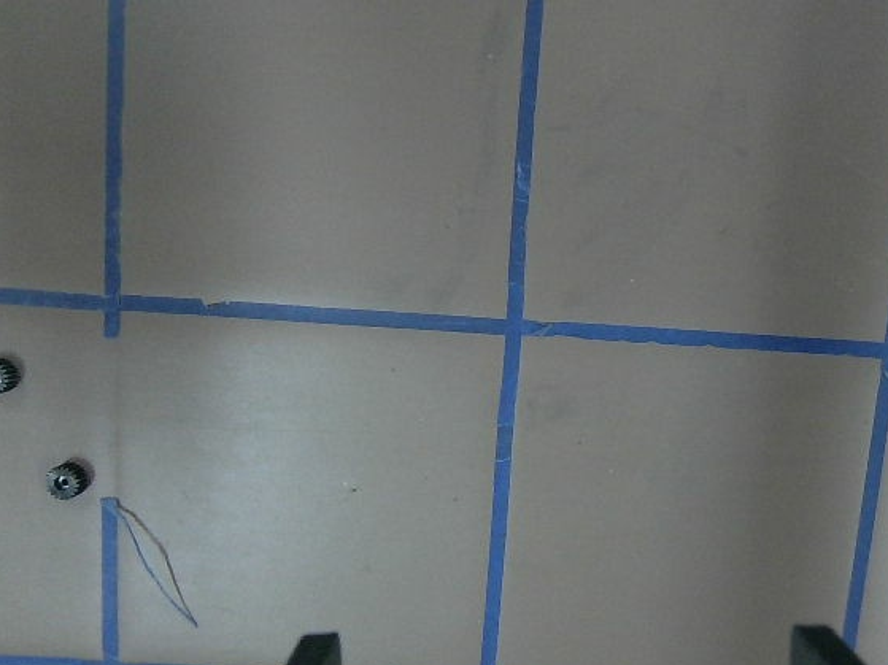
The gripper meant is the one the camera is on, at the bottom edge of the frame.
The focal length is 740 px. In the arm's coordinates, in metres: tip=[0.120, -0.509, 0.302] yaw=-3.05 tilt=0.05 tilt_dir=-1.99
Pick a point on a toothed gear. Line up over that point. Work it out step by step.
Toothed gear: at (67, 480)
Where the gripper would land: (516, 439)
Offset right in the picture ≈ -0.282 m
Offset up in the picture ≈ -0.017 m
Picture right, in the arm's axes = (cos(yaw), sin(yaw)) = (cos(-3.05), sin(-3.05)) = (-0.996, -0.091)
Picture up, in the arm's axes = (-sin(yaw), cos(yaw)) = (0.091, -0.996)
Move = offset right × picture right + offset up × picture up = -0.282 × (-0.996, -0.091) + (-0.017) × (0.091, -0.996) = (0.279, 0.043) m
Goal = tip + move = (0.120, -0.509) + (0.279, 0.043) = (0.399, -0.466) m
Length of the move = √(0.279² + 0.043²) = 0.282 m
Lined up already (within 0.02 m)? 0.282 ≥ 0.02, so no
